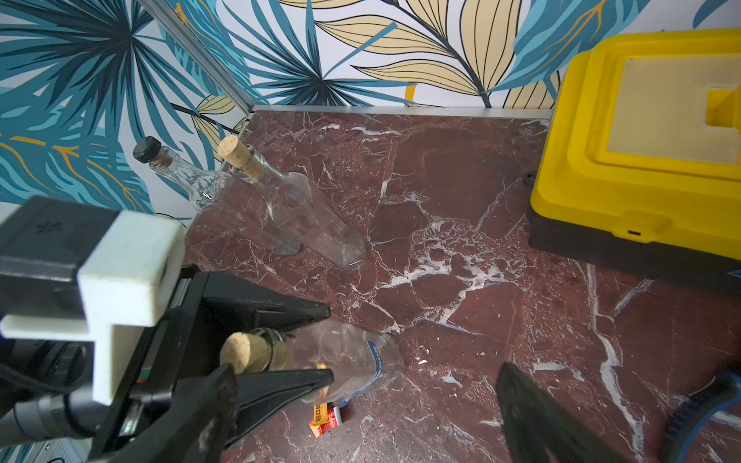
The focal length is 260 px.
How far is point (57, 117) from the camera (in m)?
0.48
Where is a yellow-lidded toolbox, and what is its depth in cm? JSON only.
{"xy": [636, 198], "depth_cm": 19.9}
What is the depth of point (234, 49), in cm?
62.1
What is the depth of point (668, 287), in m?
0.30
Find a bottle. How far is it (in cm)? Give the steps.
Location: (302, 213)
Edges: (273, 219), (312, 182)
Apparent size = sqrt((312 - 273)^2 + (219 - 182)^2) = 54 px
Physical size: about 5.8 cm
Depth = focal length * physical size / apparent size = 260 * 5.8 / 54 = 27.9 cm
